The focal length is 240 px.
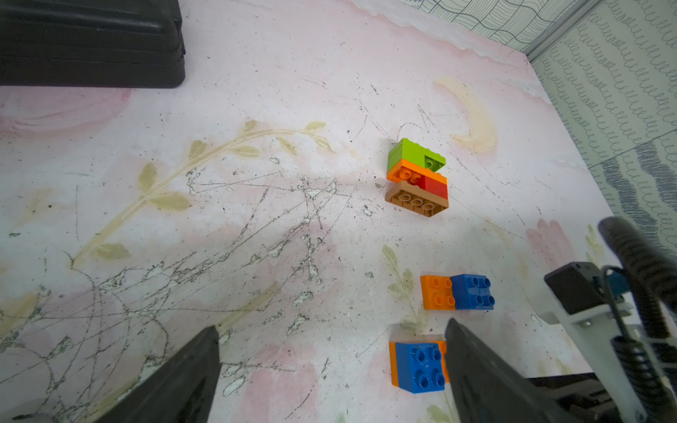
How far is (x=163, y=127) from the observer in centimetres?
21.6

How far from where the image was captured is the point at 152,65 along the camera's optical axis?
0.203m

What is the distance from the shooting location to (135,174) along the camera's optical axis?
0.636ft

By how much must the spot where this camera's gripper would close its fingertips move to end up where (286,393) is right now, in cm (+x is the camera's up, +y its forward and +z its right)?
(-8.0, 8.1, -3.5)

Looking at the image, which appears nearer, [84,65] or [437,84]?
[84,65]

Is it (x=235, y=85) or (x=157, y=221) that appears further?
(x=235, y=85)

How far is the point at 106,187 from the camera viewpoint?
0.602 ft

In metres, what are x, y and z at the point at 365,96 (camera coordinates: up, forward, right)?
(0.144, 0.335, 0.044)

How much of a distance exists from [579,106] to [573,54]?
13.1 cm

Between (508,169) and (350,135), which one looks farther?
(508,169)

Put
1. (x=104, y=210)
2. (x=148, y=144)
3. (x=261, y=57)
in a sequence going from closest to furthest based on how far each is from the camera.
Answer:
(x=104, y=210) < (x=148, y=144) < (x=261, y=57)

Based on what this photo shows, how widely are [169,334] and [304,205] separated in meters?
0.140

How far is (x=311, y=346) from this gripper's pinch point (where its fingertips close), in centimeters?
11.6

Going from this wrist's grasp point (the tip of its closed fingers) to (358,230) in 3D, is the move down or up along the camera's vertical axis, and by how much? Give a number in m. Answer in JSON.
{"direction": "up", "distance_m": 0.027}

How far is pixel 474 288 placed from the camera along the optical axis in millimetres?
241

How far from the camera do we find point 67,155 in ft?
0.596

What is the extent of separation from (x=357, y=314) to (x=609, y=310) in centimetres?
17.9

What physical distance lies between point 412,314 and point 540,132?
1.646 feet

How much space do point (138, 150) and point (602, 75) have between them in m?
0.903

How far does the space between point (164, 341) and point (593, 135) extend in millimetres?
877

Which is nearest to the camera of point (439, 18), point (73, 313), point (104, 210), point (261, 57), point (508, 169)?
point (73, 313)

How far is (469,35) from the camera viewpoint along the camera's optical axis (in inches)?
21.55

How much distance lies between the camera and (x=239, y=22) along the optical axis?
0.980 feet

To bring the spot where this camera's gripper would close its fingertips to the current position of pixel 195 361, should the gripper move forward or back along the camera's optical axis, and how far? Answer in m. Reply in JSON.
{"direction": "back", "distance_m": 0.017}

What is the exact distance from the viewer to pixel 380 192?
0.281 m

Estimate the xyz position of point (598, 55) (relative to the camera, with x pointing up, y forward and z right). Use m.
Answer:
(0.333, 0.561, 0.628)

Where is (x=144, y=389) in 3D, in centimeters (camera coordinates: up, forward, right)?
(-4.7, 6.5, -5.2)
